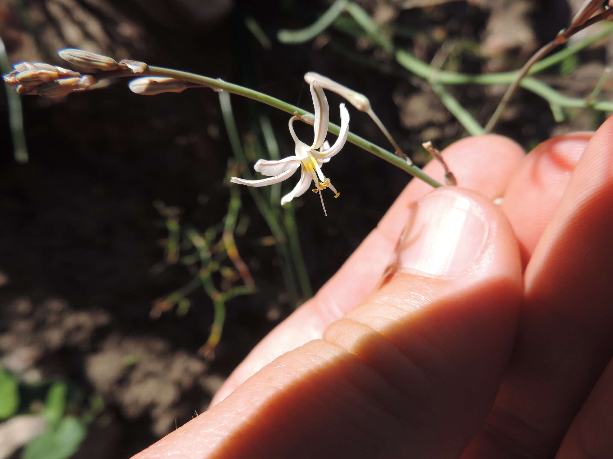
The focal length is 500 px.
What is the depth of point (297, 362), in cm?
8.2
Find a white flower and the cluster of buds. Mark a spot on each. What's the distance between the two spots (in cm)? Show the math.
White flower: at (304, 154), depth ≈ 8.3 cm
Cluster of buds: at (65, 77), depth ≈ 6.9 cm
Difference in the image plane ≈ 3.4 cm
Depth difference = 8.3 - 6.9 = 1.4 cm
Straight-line distance = sqrt(difference in the image plane^2 + depth difference^2) = sqrt(3.4^2 + 1.4^2) = 3.7 cm
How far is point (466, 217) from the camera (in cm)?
9.4
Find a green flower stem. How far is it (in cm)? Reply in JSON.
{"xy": [277, 105], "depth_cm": 7.5}
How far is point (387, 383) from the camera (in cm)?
8.1
